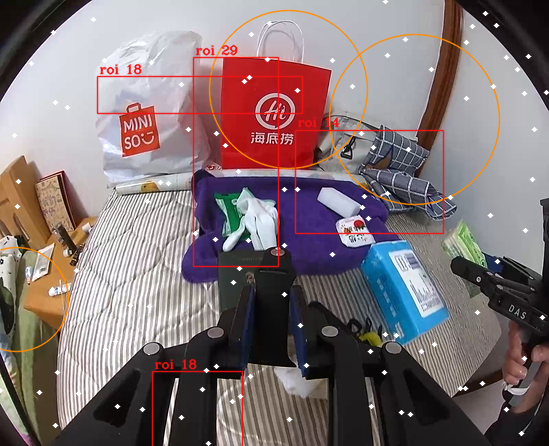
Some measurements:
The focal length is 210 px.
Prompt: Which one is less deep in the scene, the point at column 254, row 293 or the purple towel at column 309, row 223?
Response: point at column 254, row 293

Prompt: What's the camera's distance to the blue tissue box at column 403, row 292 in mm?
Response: 240

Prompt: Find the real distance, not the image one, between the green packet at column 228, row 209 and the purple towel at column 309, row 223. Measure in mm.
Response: 148

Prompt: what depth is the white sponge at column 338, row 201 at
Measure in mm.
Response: 395

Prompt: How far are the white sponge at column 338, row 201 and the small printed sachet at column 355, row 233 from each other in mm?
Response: 76

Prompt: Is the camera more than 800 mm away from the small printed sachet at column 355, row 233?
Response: no

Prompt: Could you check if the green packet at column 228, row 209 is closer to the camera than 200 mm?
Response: no

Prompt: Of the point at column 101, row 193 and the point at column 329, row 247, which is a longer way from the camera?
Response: point at column 101, row 193

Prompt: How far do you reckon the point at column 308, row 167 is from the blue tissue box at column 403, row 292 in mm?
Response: 381

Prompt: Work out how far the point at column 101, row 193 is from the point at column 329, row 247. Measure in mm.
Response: 696

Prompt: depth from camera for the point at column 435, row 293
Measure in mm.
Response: 242

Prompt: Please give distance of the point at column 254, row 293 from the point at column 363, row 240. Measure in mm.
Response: 295

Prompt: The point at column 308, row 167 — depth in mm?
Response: 510

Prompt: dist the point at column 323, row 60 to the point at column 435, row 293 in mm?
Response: 582

